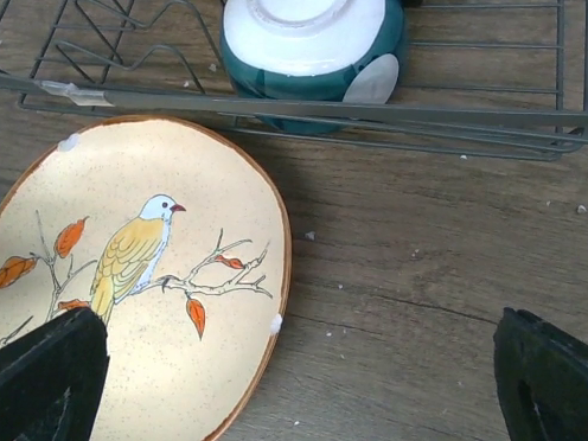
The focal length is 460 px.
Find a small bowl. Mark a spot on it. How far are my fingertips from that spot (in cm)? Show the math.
Where the fingertips would meet: pixel (300, 337), depth ≈ 9.5 cm
Small bowl: pixel (314, 23), depth ≈ 23.8 cm
Forward = object depth - fingertip depth = 23.8 - 9.5 = 14.3 cm
Right of the fingertips ≈ 1.0 cm
Down from the fingertips ≈ -11.0 cm
Distance = √(forward² + right² + down²) = √(14.3² + 1.0² + (-11.0)²) = 18.1 cm
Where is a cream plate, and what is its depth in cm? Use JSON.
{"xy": [141, 205], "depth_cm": 28.9}
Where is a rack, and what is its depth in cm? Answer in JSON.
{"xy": [130, 45], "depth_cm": 36.0}
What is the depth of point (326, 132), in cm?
30.1
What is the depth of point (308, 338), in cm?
26.4
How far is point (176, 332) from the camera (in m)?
0.258
